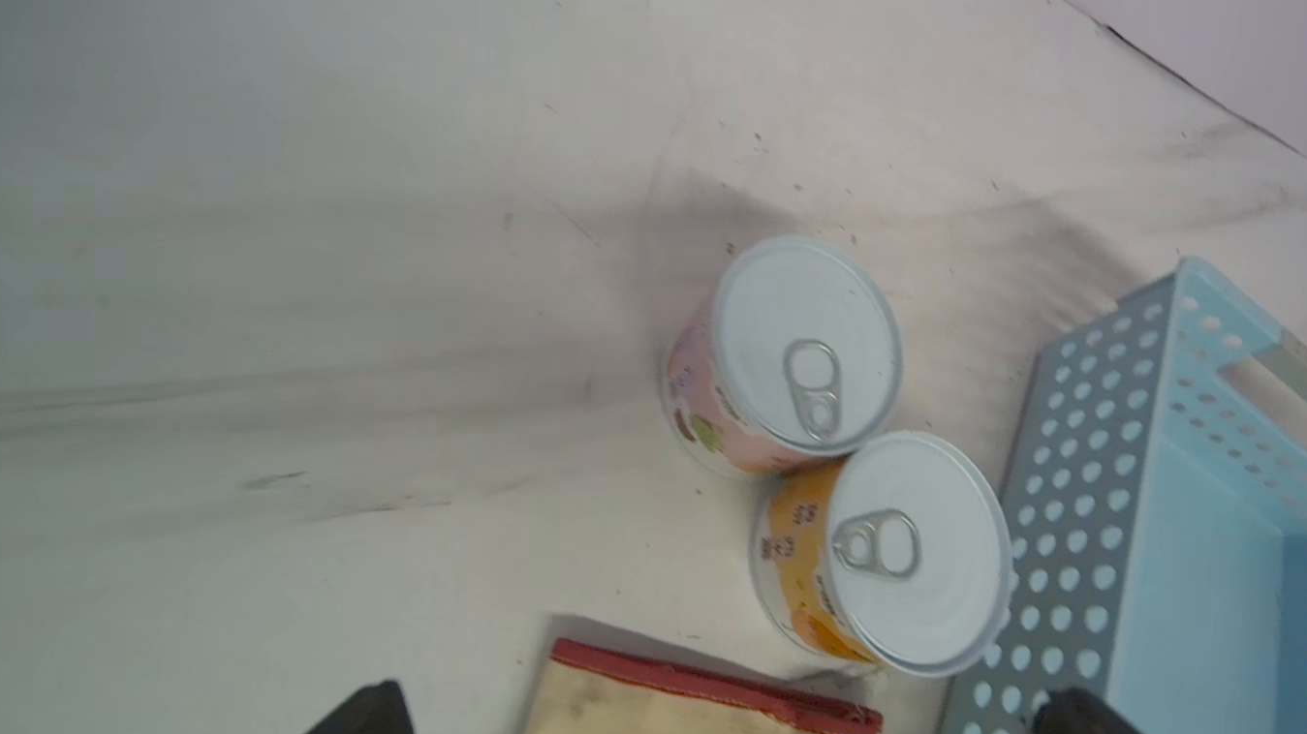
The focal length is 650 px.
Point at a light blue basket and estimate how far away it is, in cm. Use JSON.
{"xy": [1253, 584], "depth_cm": 35.6}
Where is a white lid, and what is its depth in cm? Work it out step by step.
Position in the image: (800, 297)
Edges: (721, 282), (892, 406)
Apparent size = √((892 − 721)² + (406 − 282)²) = 211 px
Actual size ≈ 7.4 cm
Distance from the camera = focal length × actual size / apparent size = 650 × 7.4 / 211 = 22.8 cm
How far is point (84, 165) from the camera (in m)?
0.214
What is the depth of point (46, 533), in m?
0.185
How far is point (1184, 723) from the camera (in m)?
0.314
